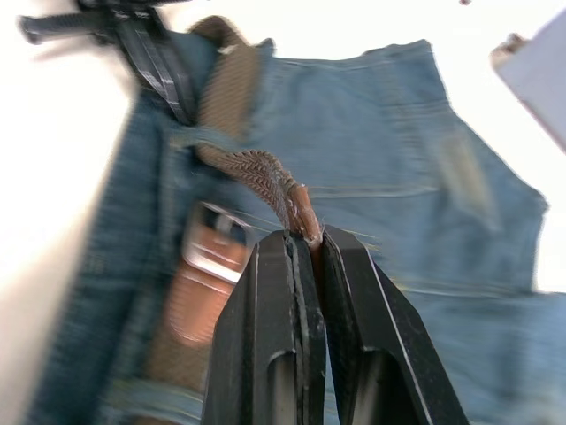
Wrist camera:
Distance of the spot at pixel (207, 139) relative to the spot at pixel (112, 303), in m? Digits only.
0.112
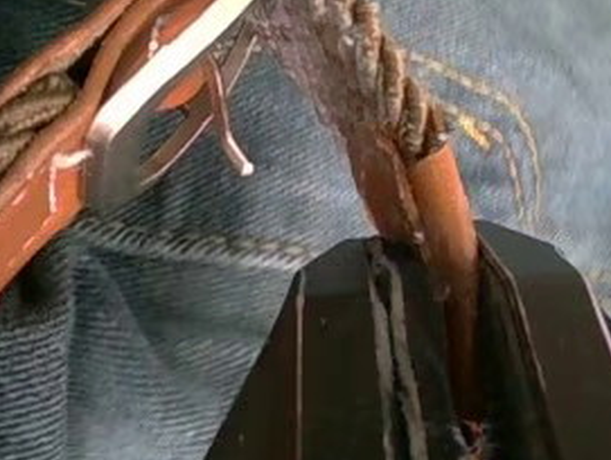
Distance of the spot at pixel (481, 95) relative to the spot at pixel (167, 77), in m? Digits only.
0.112
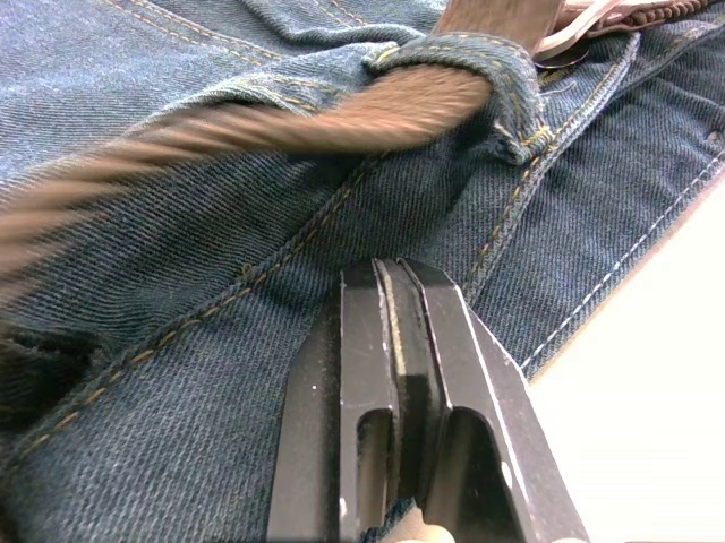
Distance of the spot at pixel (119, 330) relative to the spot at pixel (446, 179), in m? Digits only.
0.074
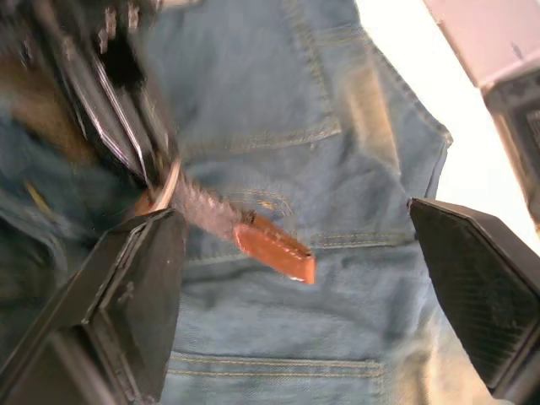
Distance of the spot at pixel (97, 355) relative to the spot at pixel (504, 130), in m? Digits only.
0.618
